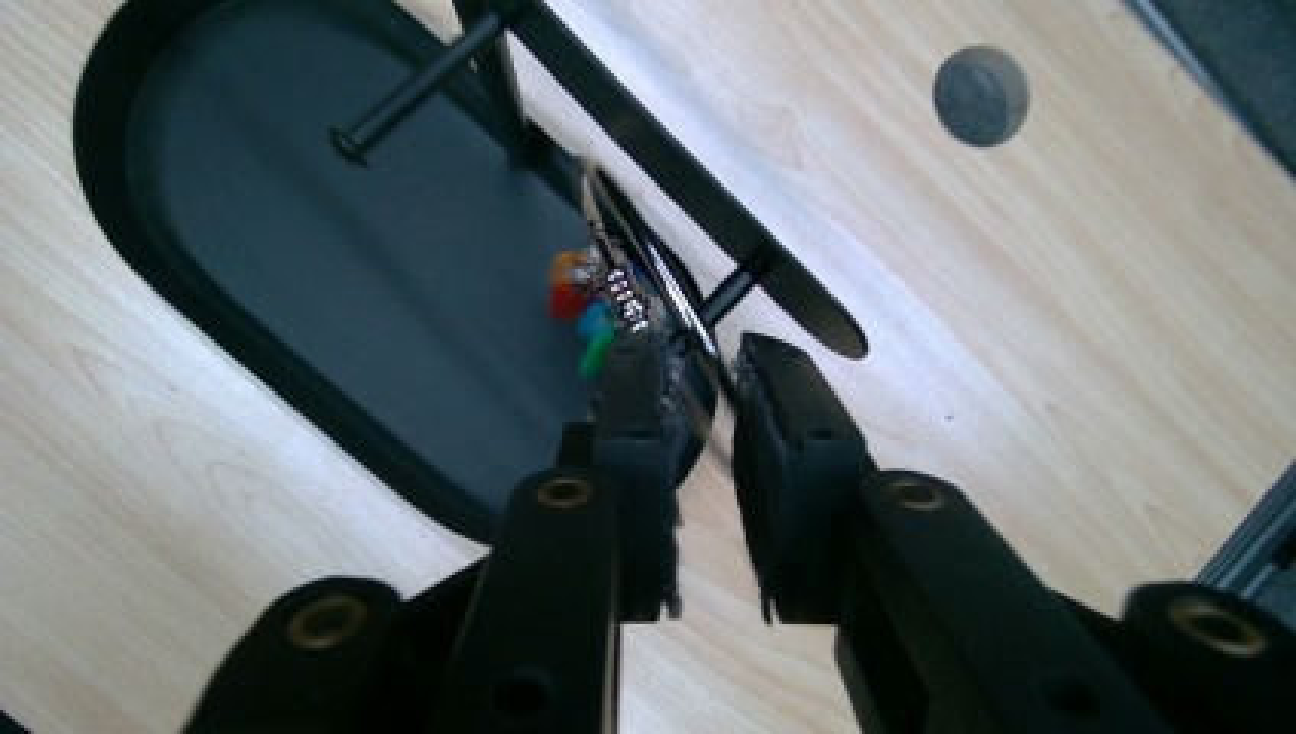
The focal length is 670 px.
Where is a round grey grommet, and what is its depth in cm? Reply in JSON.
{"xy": [979, 96], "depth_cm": 32.7}
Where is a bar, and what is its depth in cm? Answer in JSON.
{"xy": [673, 166], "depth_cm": 12.4}
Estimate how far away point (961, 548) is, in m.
0.063
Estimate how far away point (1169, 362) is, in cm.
33.8
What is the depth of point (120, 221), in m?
0.293
